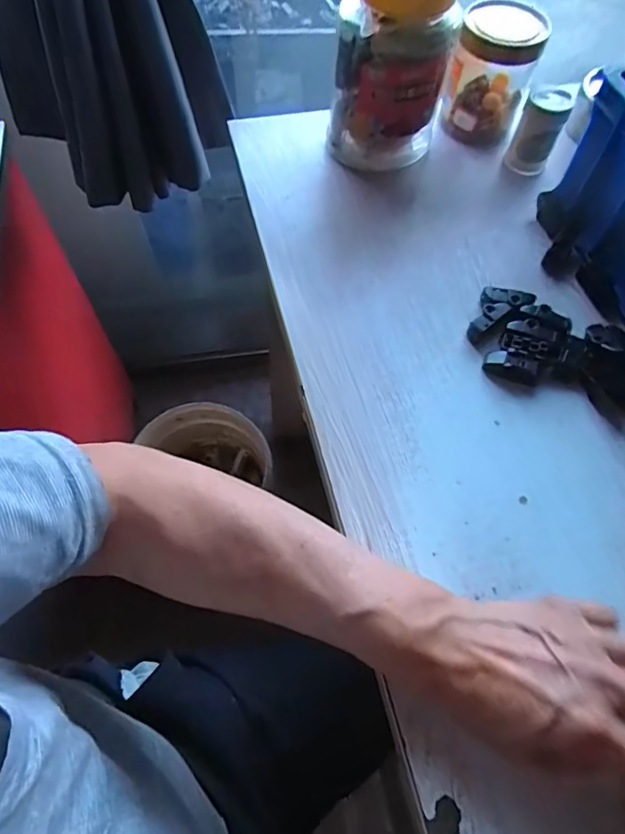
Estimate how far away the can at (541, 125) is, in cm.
53.0
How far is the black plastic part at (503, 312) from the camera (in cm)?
45.2
